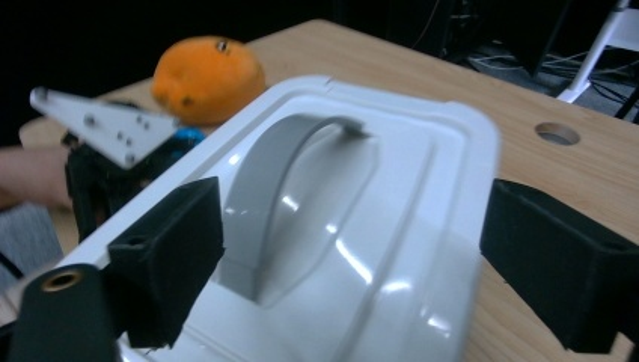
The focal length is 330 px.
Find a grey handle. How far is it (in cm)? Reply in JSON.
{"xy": [272, 154], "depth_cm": 14.2}
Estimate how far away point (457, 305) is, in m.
0.128
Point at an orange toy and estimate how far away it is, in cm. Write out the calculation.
Position in the image: (210, 73)
Edges: (164, 109), (245, 47)
Size in the image = √((245 - 164)² + (109 - 47)²) = 102 px
Physical size ≈ 13.2 cm
Depth = focal length × physical size / size in the image = 330 × 13.2 / 102 = 42.7 cm
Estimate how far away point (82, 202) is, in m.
0.253
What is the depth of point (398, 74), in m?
0.541
